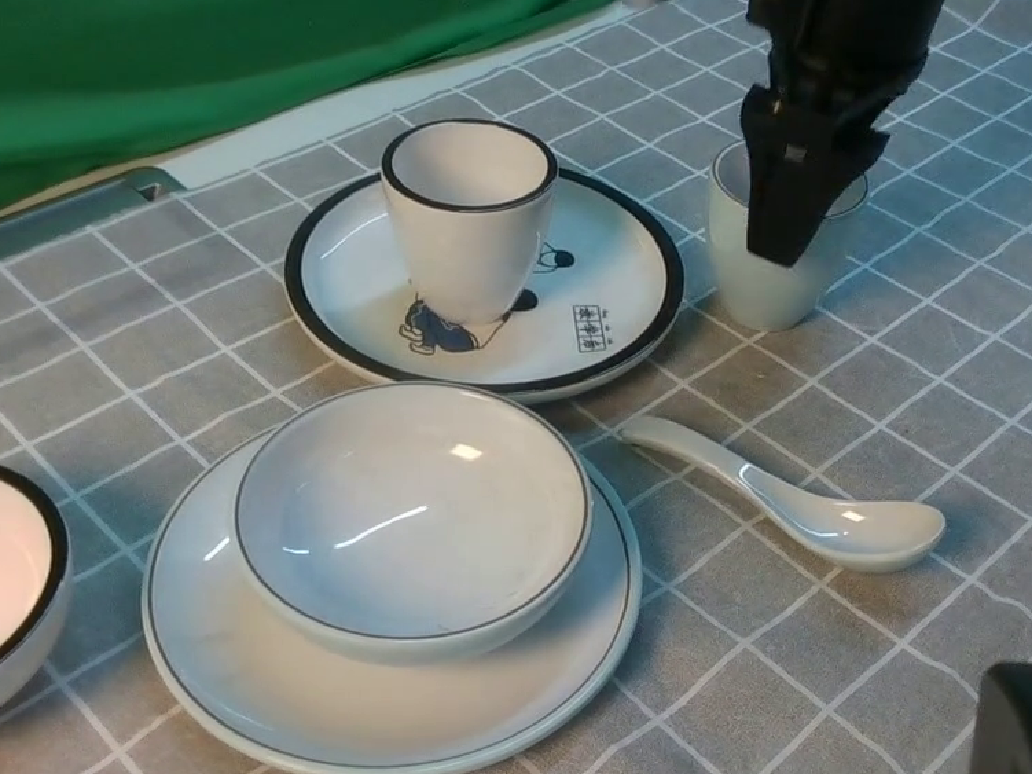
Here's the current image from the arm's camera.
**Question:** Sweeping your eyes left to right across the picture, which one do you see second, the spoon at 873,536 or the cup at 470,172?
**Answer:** the spoon

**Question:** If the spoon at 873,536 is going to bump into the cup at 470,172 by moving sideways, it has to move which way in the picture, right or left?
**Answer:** left

